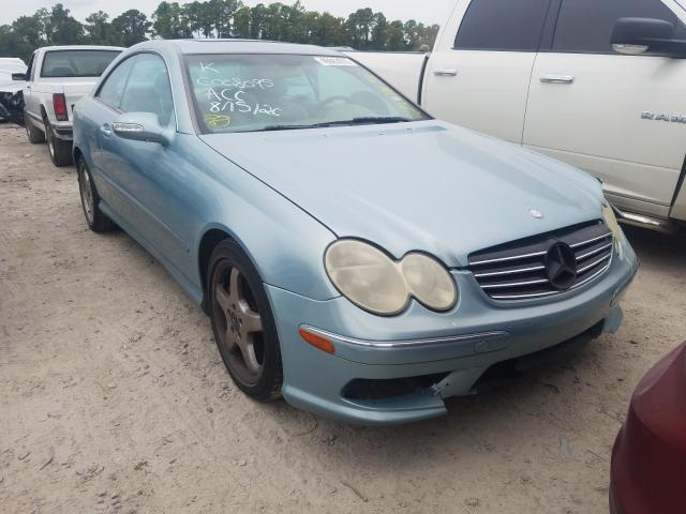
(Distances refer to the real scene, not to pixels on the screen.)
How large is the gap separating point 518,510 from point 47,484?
1652mm

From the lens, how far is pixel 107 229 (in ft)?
15.5

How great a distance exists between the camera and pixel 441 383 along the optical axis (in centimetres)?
204

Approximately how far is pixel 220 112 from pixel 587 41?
8.92 ft

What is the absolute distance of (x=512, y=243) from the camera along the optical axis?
214 centimetres

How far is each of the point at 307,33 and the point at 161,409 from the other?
39.4 meters

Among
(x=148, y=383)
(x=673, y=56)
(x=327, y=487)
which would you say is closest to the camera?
(x=327, y=487)

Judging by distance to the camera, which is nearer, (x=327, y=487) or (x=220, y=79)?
(x=327, y=487)

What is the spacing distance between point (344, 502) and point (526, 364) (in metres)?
0.83

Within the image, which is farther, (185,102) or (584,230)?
(185,102)

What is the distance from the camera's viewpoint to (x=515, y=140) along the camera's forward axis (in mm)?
4480

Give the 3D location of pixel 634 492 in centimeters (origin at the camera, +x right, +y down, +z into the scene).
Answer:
(65, 52, 130)

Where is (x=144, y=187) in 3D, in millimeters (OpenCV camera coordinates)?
(-1094, -381, 3229)

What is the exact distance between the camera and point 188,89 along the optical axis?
3033 mm

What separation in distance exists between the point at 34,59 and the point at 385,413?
29.8 ft

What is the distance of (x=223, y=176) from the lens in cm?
251

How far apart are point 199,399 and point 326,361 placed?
866 mm

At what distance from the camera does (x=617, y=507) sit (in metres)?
1.36

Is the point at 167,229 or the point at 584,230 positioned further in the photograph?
the point at 167,229

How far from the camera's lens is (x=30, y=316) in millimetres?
3340

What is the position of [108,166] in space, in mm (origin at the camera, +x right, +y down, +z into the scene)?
(-1526, -590, 3822)

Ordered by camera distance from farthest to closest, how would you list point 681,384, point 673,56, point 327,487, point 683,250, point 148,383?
point 683,250 > point 673,56 > point 148,383 > point 327,487 > point 681,384

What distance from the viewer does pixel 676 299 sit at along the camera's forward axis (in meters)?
3.50
